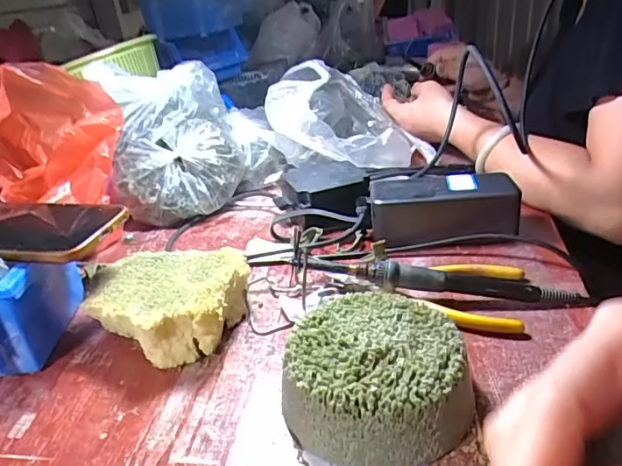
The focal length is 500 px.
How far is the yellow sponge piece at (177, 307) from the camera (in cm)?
38.0
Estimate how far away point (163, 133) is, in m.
0.51
